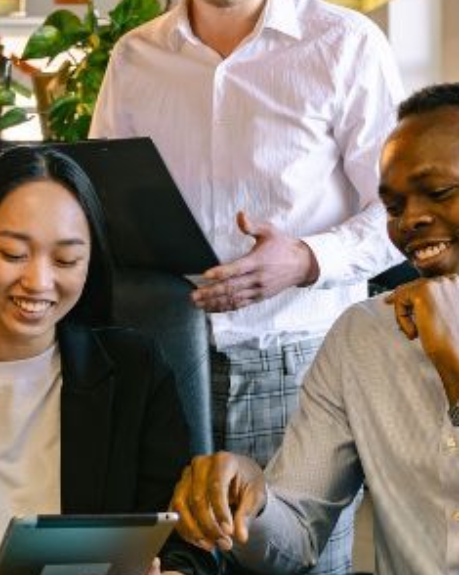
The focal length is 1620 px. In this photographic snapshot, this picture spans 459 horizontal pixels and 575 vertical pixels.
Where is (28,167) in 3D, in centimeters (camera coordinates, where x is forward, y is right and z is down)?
(211, -26, -16)

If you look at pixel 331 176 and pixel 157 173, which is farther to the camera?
pixel 331 176

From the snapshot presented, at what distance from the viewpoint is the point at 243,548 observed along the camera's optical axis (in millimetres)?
1888

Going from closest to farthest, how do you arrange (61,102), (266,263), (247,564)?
1. (247,564)
2. (266,263)
3. (61,102)

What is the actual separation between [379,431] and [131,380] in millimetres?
328

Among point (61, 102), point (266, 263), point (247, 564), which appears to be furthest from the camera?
point (61, 102)

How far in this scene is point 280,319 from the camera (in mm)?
2547

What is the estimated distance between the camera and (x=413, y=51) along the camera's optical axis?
12024 mm

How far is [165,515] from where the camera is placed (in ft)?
4.96

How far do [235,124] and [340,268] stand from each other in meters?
0.31

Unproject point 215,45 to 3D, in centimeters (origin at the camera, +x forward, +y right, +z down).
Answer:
(263, -2, -39)

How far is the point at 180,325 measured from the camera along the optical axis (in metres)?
2.16

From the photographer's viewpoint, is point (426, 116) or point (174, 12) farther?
point (174, 12)

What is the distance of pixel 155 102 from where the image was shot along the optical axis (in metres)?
2.63

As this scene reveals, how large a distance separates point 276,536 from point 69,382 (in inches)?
14.1

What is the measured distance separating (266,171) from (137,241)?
419mm

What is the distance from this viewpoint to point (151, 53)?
2.66 meters

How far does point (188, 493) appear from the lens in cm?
169

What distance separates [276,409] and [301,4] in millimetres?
661

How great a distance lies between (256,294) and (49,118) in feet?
3.94

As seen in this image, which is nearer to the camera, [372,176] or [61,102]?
[372,176]

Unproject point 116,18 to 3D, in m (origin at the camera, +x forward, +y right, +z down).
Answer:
(3.32, -0.23, -0.55)

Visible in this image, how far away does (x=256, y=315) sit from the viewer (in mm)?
2534
